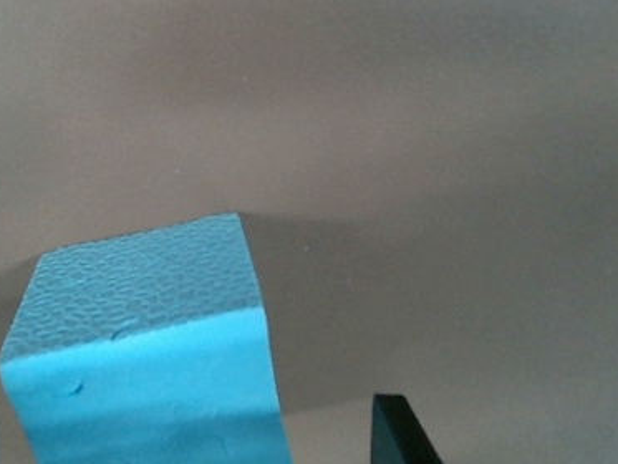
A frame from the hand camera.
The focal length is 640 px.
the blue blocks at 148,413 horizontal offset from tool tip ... 0.8 cm to the left
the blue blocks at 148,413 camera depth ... 14.2 cm
